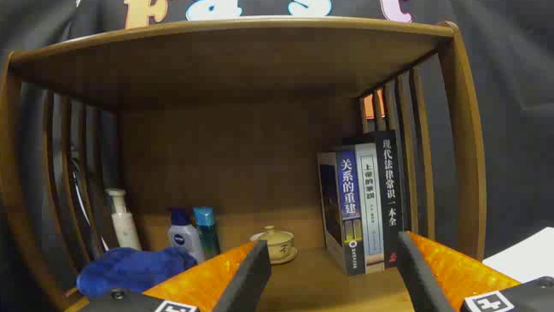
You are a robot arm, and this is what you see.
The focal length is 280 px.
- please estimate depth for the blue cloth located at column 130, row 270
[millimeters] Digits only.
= 359
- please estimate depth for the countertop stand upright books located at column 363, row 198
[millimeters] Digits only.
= 409
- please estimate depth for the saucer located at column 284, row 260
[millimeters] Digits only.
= 504
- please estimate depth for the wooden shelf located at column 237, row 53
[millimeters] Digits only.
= 301
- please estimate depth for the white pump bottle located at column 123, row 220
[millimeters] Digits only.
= 477
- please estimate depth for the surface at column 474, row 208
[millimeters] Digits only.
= 239
